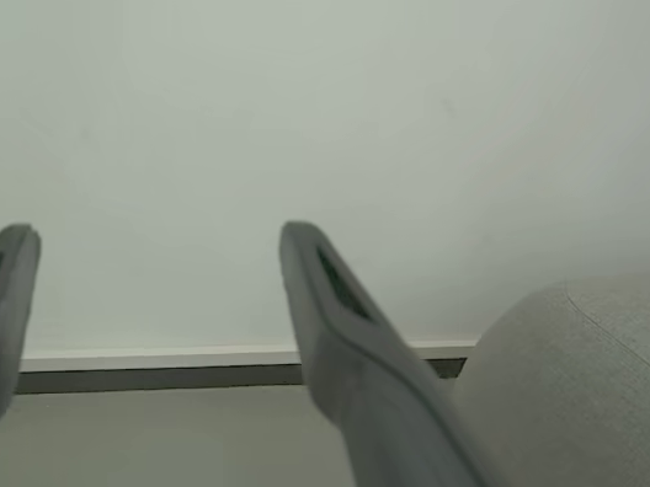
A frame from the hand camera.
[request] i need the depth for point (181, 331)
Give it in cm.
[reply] 77.8 centimetres
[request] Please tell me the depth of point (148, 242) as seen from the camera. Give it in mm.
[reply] 690 millimetres
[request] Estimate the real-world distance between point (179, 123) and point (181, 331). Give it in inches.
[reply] 11.3 inches
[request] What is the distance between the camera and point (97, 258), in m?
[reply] 0.673 metres
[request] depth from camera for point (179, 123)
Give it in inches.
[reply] 24.9 inches
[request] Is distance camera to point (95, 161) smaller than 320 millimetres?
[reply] No
